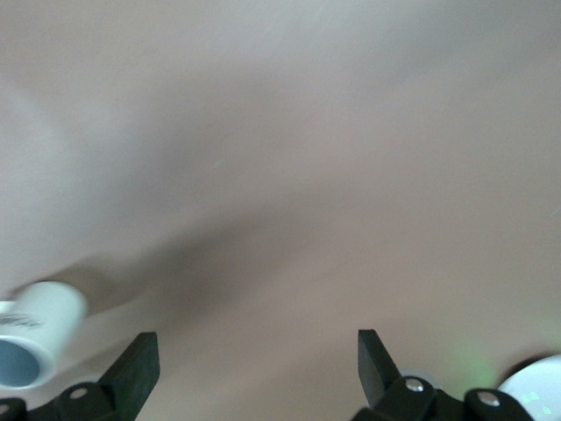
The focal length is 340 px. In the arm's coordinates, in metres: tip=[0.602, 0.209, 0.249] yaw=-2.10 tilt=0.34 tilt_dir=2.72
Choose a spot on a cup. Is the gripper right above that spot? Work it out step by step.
Cup: pixel (39, 322)
Going straight down, the gripper lands at: (261, 168)
Error right in the picture ~ -0.242 m
Error up in the picture ~ -0.136 m
Picture right, in the arm's axes = (cos(yaw), sin(yaw)) = (cos(-2.10), sin(-2.10)) = (-0.505, -0.863)
Picture up, in the arm's axes = (-sin(yaw), cos(yaw)) = (0.863, -0.505)
Move = error right * picture right + error up * picture up = -0.242 * (-0.505, -0.863) + (-0.136) * (0.863, -0.505) = (0.005, 0.278) m
Goal = tip + move = (0.602, 0.209) + (0.005, 0.278) = (0.607, 0.487) m
Length of the move = sqrt(0.005**2 + 0.278**2) = 0.278 m
Lined up (within 0.02 m)? 0.278 >= 0.02, so no
